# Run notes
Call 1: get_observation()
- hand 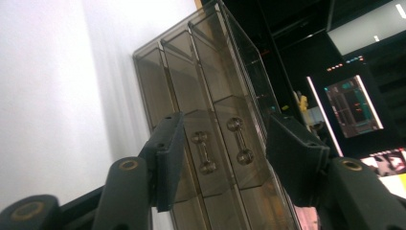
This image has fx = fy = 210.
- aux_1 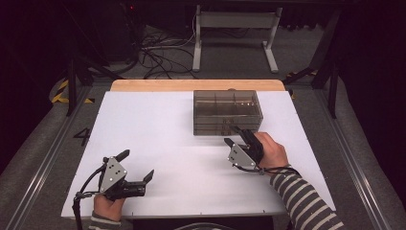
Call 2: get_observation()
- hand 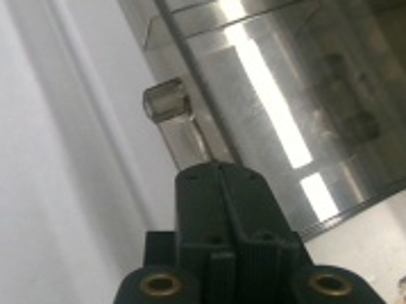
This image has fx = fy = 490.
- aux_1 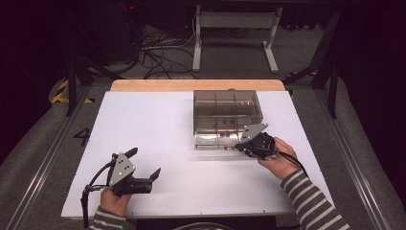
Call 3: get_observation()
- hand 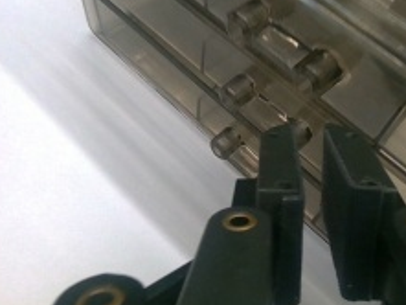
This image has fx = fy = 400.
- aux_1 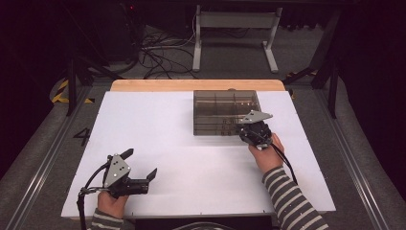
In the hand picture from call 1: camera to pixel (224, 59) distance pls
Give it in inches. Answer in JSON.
{"result_in": 6.5}
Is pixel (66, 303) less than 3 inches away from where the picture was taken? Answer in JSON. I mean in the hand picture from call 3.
{"result": true}
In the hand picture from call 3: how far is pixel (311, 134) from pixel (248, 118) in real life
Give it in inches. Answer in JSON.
{"result_in": 1.4}
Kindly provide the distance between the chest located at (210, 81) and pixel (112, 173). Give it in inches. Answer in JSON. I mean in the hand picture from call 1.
{"result_in": 4.8}
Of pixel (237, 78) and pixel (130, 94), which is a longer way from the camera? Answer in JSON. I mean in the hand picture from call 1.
{"result": "pixel (130, 94)"}
